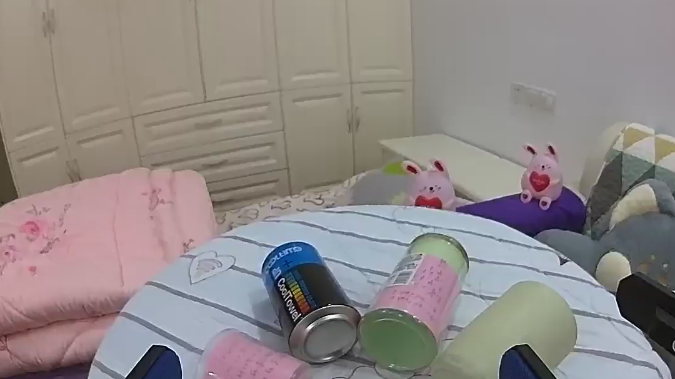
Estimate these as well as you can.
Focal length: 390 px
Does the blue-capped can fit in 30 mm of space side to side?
no
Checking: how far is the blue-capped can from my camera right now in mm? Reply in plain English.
The camera is 298 mm from the blue-capped can.
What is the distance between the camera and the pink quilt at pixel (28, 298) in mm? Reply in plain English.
Estimated at 647 mm.
